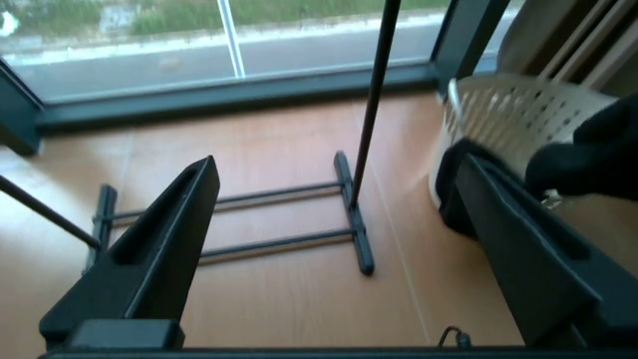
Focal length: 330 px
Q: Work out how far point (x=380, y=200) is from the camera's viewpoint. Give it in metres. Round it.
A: The depth is 0.88 m.
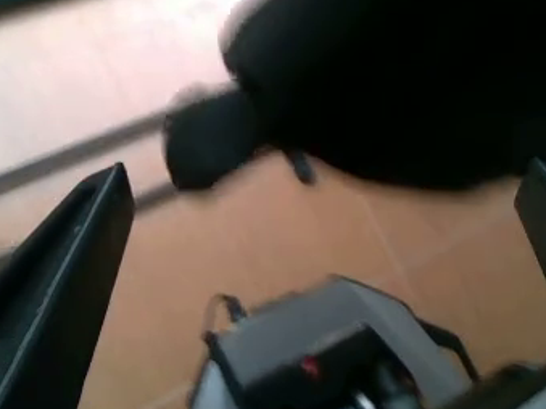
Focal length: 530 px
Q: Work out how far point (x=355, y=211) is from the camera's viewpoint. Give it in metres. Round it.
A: The depth is 1.29 m.
